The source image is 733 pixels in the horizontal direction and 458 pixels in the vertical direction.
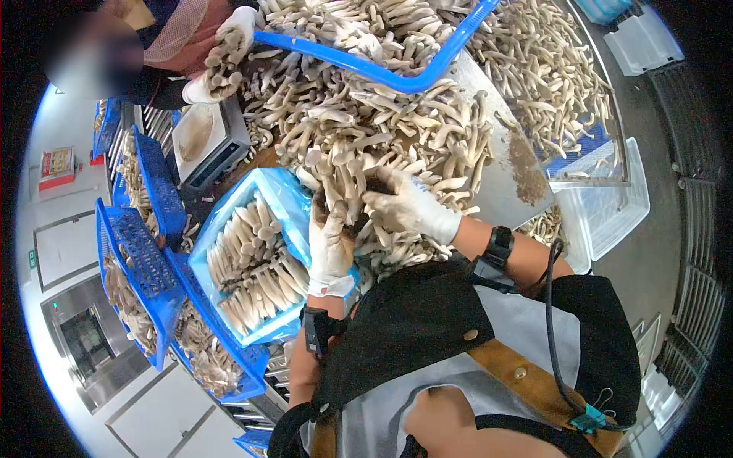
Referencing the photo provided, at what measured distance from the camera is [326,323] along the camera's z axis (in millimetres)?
319

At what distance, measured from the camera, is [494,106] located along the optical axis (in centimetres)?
43.5

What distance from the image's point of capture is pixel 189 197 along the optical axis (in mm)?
642

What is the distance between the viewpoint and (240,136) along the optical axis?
0.513m

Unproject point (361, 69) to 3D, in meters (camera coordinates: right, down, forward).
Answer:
(-0.020, -0.273, 0.313)

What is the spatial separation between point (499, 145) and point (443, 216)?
0.304m

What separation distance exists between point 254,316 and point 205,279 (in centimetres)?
18.8

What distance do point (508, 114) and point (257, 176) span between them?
575mm

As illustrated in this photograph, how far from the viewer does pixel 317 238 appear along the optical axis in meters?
0.347

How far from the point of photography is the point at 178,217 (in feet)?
2.149

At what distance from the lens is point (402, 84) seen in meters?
0.320

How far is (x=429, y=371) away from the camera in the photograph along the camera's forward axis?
0.206 m

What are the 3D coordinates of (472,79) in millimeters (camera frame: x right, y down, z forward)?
(232, -367, 426)

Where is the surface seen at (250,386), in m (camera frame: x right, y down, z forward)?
(-0.415, 0.500, 0.585)

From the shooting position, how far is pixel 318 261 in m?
0.343
